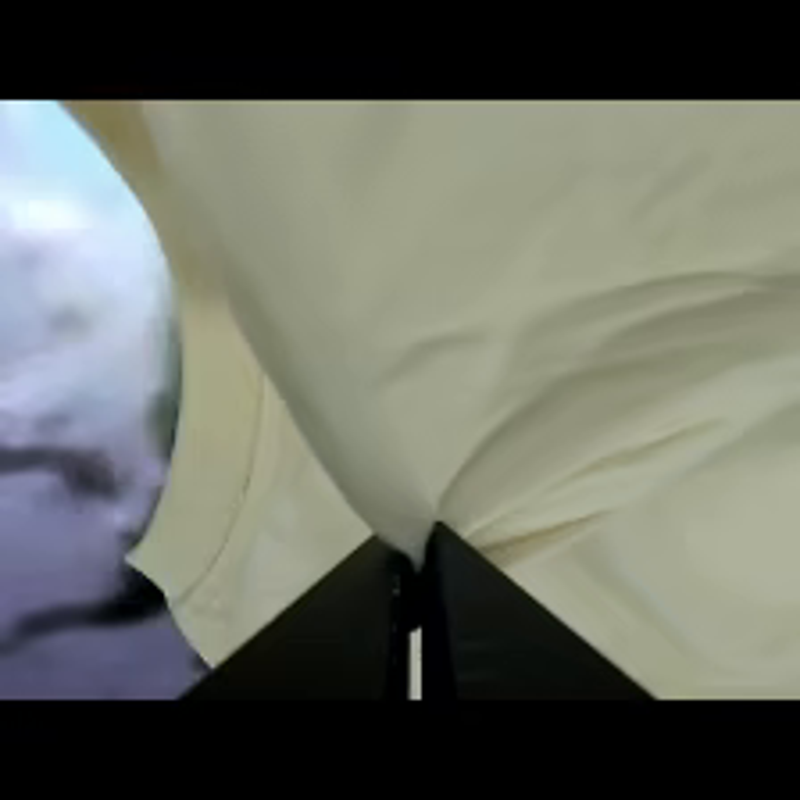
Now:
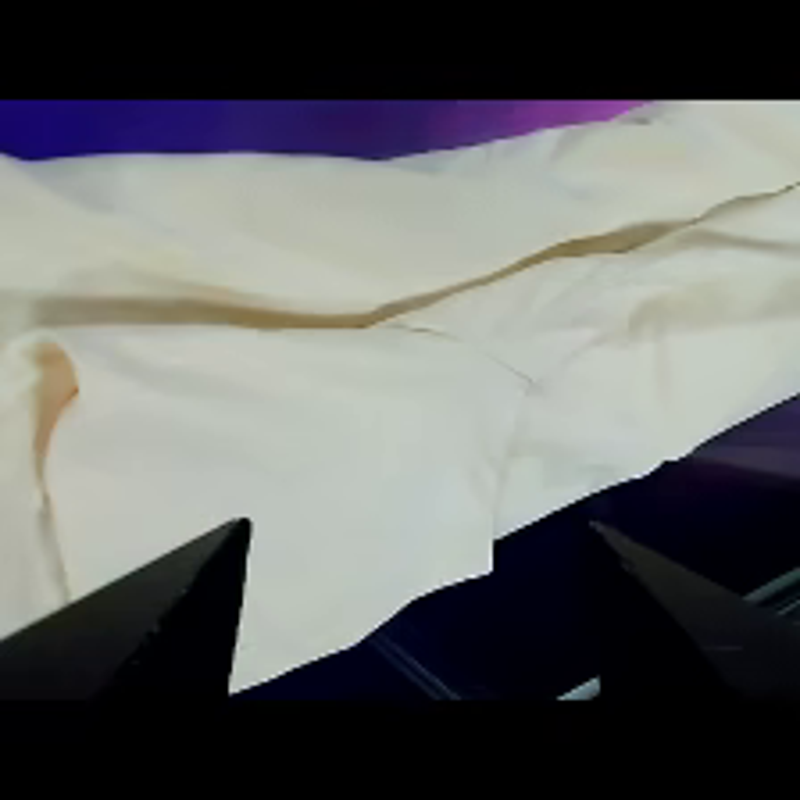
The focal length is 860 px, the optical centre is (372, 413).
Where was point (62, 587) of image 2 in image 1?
[353, 435]
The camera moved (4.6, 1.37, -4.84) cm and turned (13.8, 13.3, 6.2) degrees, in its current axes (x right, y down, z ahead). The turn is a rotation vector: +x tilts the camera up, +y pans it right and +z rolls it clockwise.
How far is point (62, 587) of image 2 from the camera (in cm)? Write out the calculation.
Match in image 1: (353, 435)
Lens distortion: small
Without the rotation = (353, 435) rotated by (-13.8, -13.3, -6.2) degrees = (158, 666)
Parallax in x = 158 − 62 = 96 px
Pixels from centre = 158 − 372 = -214 px
Depth = (focal length × move right − pixels from centre × move ahead) / parallax = (860 × 4.6 − (-214) × (-4.84)) / 96 = (3956 − 1035.76) / 96 = 2920.24 / 96 = 30.4 cm
